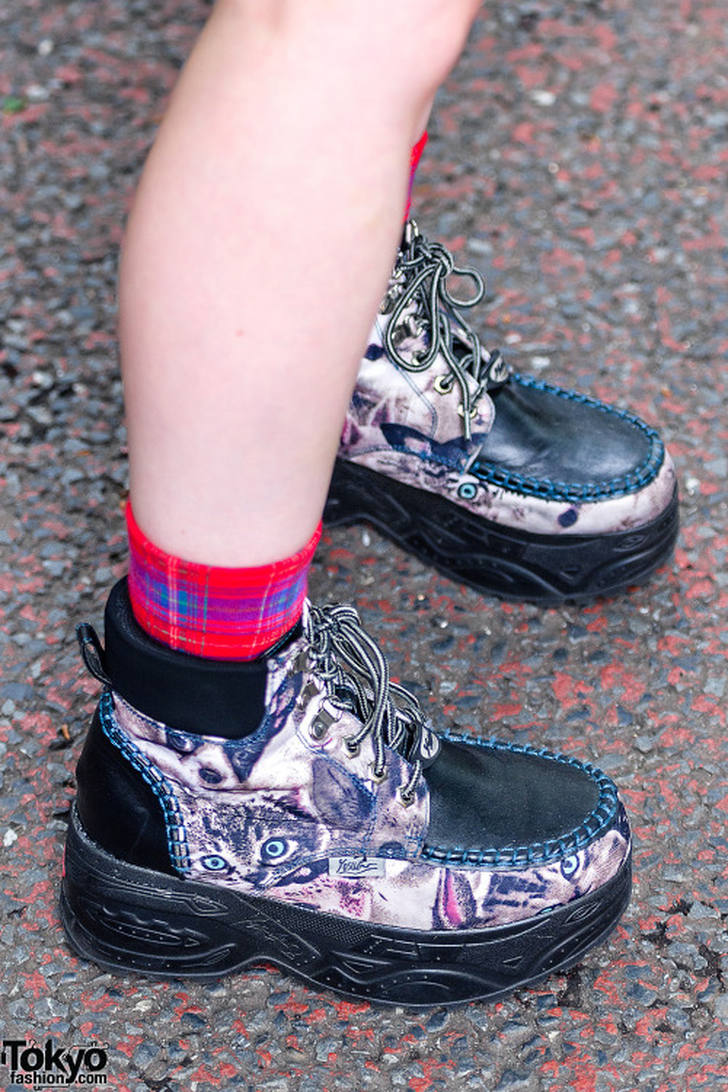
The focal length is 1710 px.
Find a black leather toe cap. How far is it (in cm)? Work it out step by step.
Location: (513, 802)
Edge pixels: (430, 801), (618, 805)
Size in the image = √((618 - 430)² + (805 - 801)²) = 188 px
Physical size ≈ 10.0 cm
Depth = focal length × physical size / size in the image = 1710 × 10.0 / 188 = 91.0 cm
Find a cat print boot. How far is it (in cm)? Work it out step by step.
Location: (323, 826)
Edge pixels: (79, 769), (625, 896)
Size in the image = √((625 - 79)² + (896 - 769)²) = 561 px
Physical size ≈ 28.9 cm
Depth = focal length × physical size / size in the image = 1710 × 28.9 / 561 = 88.1 cm
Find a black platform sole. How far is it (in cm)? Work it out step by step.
Location: (310, 939)
Edge pixels: (61, 913), (581, 957)
Size in the image = √((581 - 61)² + (957 - 913)²) = 522 px
Physical size ≈ 27.4 cm
Depth = focal length × physical size / size in the image = 1710 × 27.4 / 522 = 89.8 cm
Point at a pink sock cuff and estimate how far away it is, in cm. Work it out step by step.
Location: (214, 599)
Edge pixels: (130, 588), (302, 609)
Size in the image = √((302 - 130)² + (609 - 588)²) = 173 px
Physical size ≈ 7.9 cm
Depth = focal length × physical size / size in the image = 1710 × 7.9 / 173 = 78.1 cm
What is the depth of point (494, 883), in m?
0.886
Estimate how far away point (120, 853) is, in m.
0.872
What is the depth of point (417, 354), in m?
1.023
